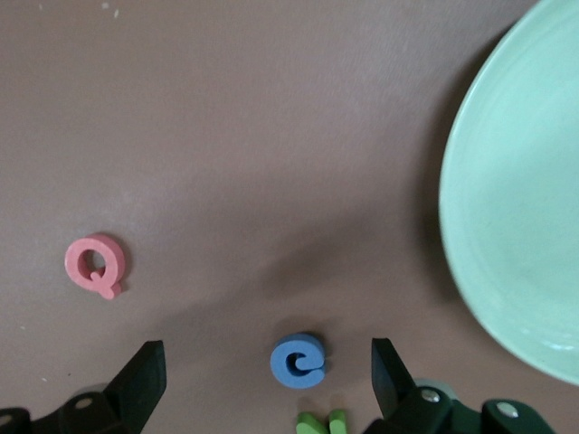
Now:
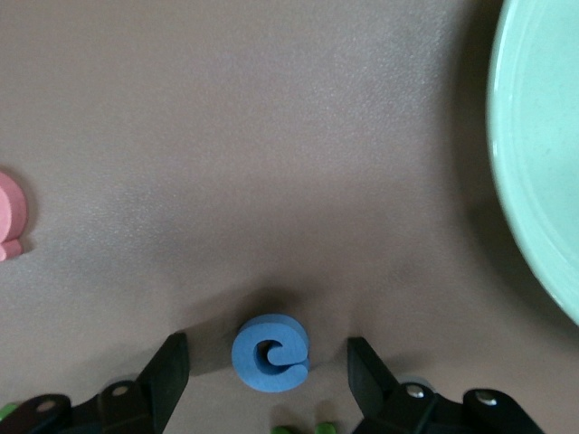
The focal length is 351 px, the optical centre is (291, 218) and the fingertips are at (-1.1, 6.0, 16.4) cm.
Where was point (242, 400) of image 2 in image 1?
[277, 394]
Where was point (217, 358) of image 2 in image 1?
[259, 364]
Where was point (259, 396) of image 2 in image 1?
[289, 391]
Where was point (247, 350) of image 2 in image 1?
[281, 359]
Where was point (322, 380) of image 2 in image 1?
[334, 379]
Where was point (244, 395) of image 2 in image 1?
[279, 390]
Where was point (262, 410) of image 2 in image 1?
[292, 401]
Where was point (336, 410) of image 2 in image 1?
[344, 400]
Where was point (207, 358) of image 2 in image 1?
[252, 364]
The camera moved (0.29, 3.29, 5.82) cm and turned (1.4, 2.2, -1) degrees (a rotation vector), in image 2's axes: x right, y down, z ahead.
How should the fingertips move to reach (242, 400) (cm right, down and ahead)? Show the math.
Same point in image 1: (277, 394)
Lens distortion: small
Without the rotation = (277, 394) rotated by (-1.4, -2.2, 1) degrees = (260, 405)
Parallax in x = 260 − 242 = 18 px
Pixels from centre = 260 − 291 = -31 px
Depth = (focal length × move right − pixels from centre × move ahead) ÷ parallax = (351 × 0.29 − (-31) × 5.82) ÷ 18 = (101.79 − (-180.42)) ÷ 18 = 282.21 ÷ 18 = 15.7 cm
Right of the camera = (x − centre x) × depth ÷ focal length = (242 − 291) × 15.7 ÷ 351 = -2.2 cm
Down from the camera = (y − centre y) × depth ÷ focal length = (400 − 218) × 15.7 ÷ 351 = 8.1 cm
From the fingertips = (right, down, depth) − fingertips = (-2.2, 8.1, 15.7) − (-1.1, 6.0, 16.4) = (-1.1, 2.1, -0.7) cm
If I closed now, would that point be between the fingertips? no
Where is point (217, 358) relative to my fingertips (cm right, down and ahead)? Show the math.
Same point in image 1: (259, 364)
Lens distortion: small
Without the rotation = (259, 364) rotated by (-1.4, -2.2, 1) degrees = (242, 374)
Parallax in x = 242 − 217 = 25 px
Pixels from centre = 242 − 291 = -49 px
Depth = (focal length × move right − pixels from centre × move ahead) ÷ parallax = (351 × 0.29 − (-49) × 5.82) ÷ 25 = (101.79 − (-285.18)) ÷ 25 = 386.97 ÷ 25 = 15.5 cm
Right of the camera = (x − centre x) × depth ÷ focal length = (217 − 291) × 15.5 ÷ 351 = -3.3 cm
Down from the camera = (y − centre y) × depth ÷ focal length = (358 − 218) × 15.5 ÷ 351 = 6.2 cm
From the fingertips = (right, down, depth) − fingertips = (-3.3, 6.2, 15.5) − (-1.1, 6.0, 16.4) = (-2.2, 0.2, -0.9) cm
If I closed now, would that point be between the fingertips? maybe
